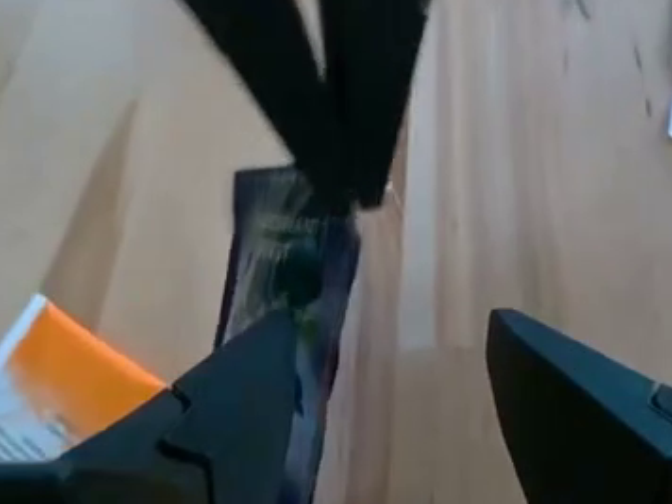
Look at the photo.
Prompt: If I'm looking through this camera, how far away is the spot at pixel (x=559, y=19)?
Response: 174 millimeters.

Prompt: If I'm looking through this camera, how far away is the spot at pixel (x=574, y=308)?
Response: 140 millimeters.

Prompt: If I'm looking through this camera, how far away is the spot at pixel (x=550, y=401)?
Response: 82 millimeters.

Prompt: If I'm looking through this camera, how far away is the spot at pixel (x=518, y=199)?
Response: 156 millimeters.

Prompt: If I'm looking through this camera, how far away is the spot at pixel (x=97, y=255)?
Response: 198 millimeters.

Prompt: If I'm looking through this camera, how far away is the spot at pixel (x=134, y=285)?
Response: 188 millimeters.

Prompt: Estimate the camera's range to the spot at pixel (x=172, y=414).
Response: 66 millimeters.

